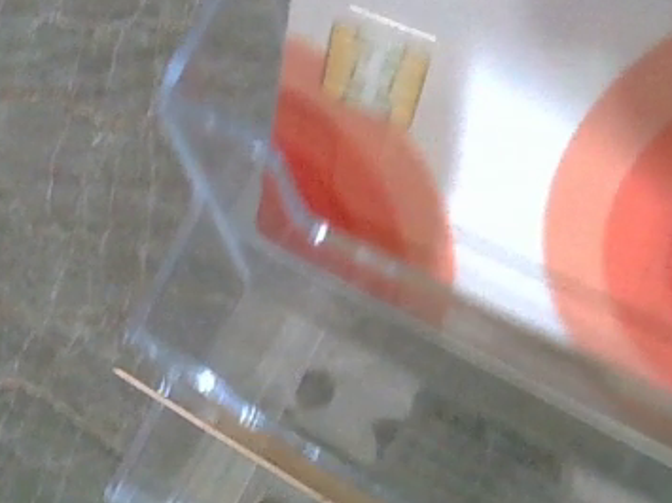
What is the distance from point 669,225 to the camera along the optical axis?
0.226ft

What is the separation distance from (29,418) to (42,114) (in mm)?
80

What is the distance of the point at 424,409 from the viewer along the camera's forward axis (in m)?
0.156

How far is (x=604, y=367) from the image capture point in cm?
8.1

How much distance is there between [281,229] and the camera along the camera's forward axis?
0.095m

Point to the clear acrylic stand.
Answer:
[218,207]

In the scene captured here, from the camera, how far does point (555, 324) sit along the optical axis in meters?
0.080

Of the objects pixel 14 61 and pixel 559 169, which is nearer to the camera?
pixel 559 169

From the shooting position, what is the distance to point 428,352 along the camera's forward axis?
16.0 cm

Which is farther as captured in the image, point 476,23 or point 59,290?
point 59,290

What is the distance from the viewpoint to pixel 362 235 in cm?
8.9

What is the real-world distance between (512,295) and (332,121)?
2.7 cm

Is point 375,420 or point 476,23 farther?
point 375,420

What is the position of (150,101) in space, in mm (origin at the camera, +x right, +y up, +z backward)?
(-47, 38, -186)

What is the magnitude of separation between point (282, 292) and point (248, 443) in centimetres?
3.5

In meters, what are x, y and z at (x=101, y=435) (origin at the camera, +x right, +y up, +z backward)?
(-0.055, -0.043, -0.167)

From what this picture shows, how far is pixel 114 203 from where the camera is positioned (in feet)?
0.594

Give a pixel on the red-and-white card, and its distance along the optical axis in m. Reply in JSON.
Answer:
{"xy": [559, 114], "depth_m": 0.067}
